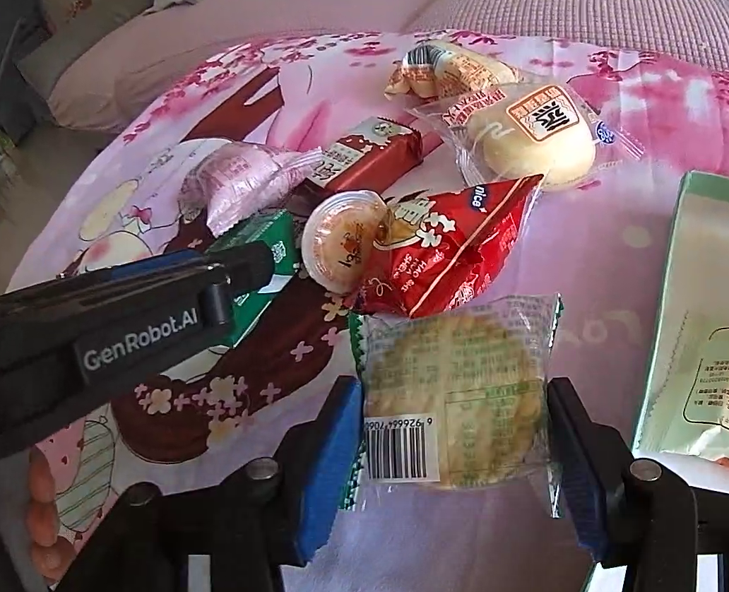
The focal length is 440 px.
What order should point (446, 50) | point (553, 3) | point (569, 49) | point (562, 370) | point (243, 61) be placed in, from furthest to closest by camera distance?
point (243, 61), point (553, 3), point (569, 49), point (446, 50), point (562, 370)

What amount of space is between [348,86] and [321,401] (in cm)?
24.8

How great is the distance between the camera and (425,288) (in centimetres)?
15.5

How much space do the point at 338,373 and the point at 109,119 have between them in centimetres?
115.3

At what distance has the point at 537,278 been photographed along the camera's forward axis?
182 millimetres

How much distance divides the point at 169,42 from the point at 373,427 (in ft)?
3.055

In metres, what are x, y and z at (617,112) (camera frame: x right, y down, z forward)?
(0.155, -0.116, 0.221)

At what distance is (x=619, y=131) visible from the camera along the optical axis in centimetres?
21.2

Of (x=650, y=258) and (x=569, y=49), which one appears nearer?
(x=650, y=258)

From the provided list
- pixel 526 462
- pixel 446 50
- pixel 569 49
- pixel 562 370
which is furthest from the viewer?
pixel 569 49

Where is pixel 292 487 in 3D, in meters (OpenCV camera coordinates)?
(-0.015, 0.037, 0.078)

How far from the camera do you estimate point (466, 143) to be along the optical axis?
19.1cm

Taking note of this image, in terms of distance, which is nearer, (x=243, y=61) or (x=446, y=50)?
(x=446, y=50)

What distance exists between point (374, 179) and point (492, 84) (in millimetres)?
89

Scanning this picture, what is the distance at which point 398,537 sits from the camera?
0.145 meters

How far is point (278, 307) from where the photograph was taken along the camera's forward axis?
0.224m

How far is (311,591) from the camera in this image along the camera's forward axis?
14.3 cm

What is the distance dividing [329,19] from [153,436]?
0.525 metres

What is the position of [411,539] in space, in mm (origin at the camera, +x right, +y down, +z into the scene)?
(14, 90, 143)

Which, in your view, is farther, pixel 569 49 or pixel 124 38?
pixel 124 38

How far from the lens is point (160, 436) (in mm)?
204

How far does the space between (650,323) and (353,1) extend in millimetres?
576

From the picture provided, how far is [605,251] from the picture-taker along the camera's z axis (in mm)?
177
